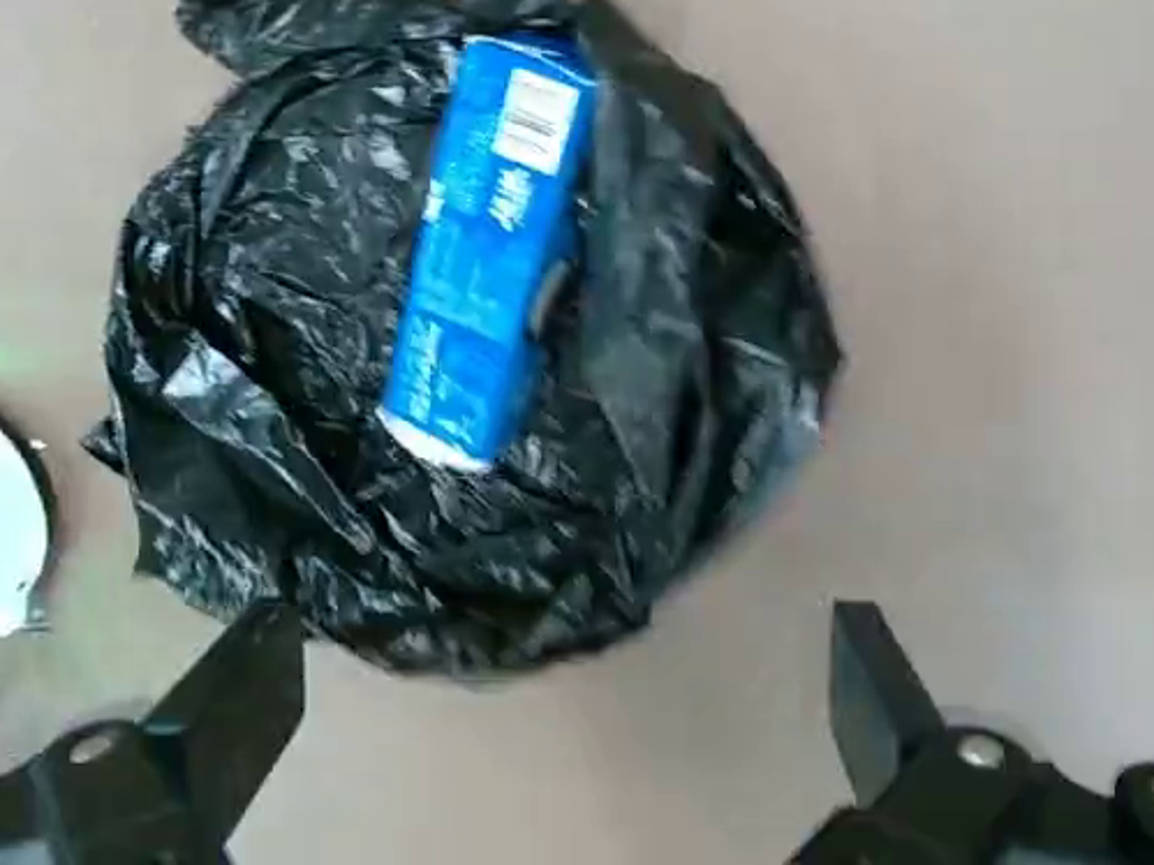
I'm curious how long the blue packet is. about 188 millimetres
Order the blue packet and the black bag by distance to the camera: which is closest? the blue packet
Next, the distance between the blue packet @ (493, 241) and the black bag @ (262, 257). about 168 millimetres
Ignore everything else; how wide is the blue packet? about 63 millimetres
